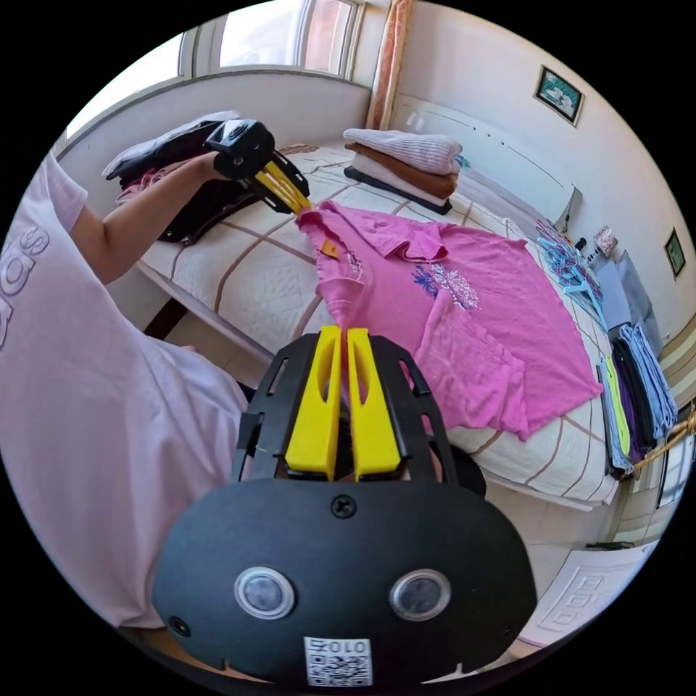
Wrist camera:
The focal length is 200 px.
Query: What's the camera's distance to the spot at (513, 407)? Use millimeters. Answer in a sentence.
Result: The spot at (513, 407) is at a depth of 256 millimeters.
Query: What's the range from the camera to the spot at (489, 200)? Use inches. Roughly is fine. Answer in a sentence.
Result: The spot at (489, 200) appears at a camera distance of 28 inches.
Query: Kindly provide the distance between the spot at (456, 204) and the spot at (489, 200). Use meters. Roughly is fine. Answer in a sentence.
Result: In the real scene, the spot at (456, 204) and the spot at (489, 200) are separated by 0.46 meters, point to point.
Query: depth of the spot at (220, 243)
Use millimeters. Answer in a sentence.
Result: In this image, the depth of the spot at (220, 243) is roughly 336 millimeters.
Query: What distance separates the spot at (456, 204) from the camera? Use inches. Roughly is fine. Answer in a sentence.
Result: The depth of the spot at (456, 204) is 22 inches.
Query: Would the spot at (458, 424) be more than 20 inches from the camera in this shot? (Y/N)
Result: N
